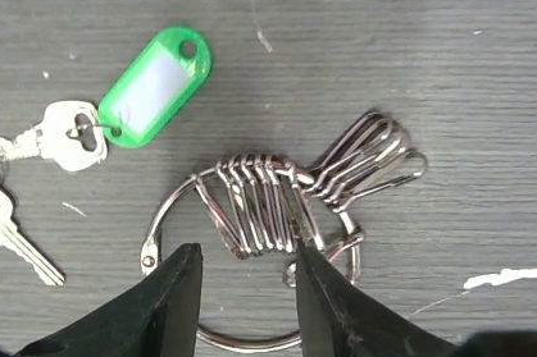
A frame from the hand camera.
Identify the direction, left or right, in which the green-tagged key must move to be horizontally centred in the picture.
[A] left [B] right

B

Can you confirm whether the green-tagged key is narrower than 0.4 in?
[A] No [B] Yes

A

